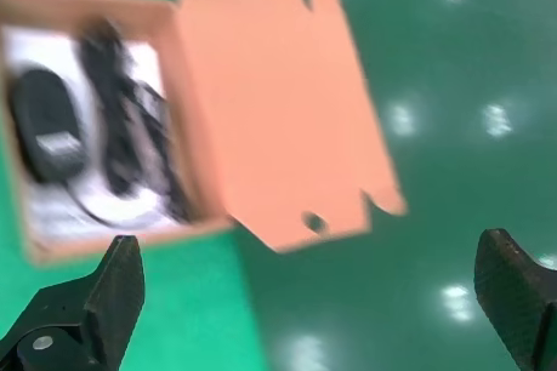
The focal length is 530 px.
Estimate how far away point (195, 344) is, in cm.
51.6
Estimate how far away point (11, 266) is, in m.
0.441
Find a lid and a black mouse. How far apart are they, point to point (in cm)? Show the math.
Lid: pixel (288, 114), depth ≈ 57.6 cm
Black mouse: pixel (51, 144), depth ≈ 47.2 cm
Difference across the image ≈ 21.9 cm
Depth difference = 57.6 - 47.2 = 10.4 cm
Straight-line distance = √(difference across the image² + depth difference²) = √(21.9² + 10.4²) = 24.2 cm
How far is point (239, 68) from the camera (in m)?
0.561
